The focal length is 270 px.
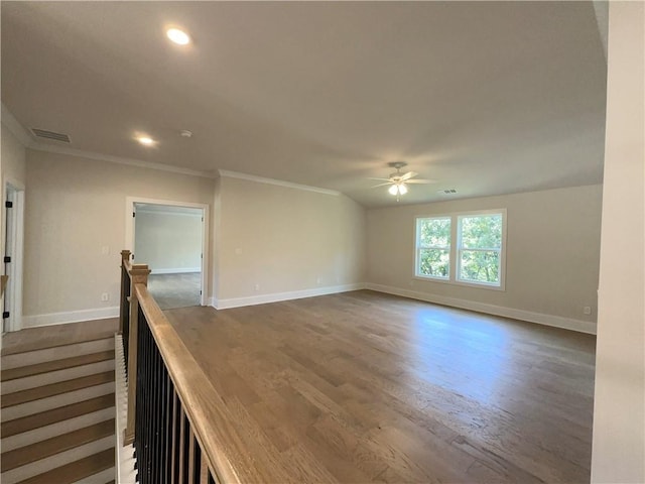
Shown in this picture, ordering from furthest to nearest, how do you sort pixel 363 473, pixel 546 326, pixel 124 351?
pixel 546 326 → pixel 124 351 → pixel 363 473

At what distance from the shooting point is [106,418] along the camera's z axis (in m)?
2.50

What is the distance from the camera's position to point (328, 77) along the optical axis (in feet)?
7.12

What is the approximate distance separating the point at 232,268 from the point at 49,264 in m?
2.58

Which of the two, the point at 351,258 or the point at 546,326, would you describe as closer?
the point at 546,326

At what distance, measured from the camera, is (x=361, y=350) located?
137 inches

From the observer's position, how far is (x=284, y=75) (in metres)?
2.15

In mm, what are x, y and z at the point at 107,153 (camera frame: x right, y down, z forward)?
(-3374, -1383, 4191)

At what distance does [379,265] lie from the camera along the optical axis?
757cm

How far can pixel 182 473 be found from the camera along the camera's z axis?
0.84 metres

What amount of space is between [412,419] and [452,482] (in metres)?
0.54

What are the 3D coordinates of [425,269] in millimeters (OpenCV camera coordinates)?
(2568, 689, 6645)

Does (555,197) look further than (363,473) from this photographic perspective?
Yes

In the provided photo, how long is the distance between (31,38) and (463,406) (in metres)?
4.29

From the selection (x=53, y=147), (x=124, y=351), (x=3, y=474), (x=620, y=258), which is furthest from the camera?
(x=53, y=147)

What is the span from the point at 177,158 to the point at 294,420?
13.8 ft

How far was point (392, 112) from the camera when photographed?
2701 mm

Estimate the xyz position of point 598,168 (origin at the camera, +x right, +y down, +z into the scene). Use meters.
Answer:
(3.94, -1.04, 3.82)

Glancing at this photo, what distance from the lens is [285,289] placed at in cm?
614

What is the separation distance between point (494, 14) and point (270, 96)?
68.3 inches

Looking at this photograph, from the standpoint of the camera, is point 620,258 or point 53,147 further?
point 53,147

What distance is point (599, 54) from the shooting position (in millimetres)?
1813

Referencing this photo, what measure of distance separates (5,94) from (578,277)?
7.72m
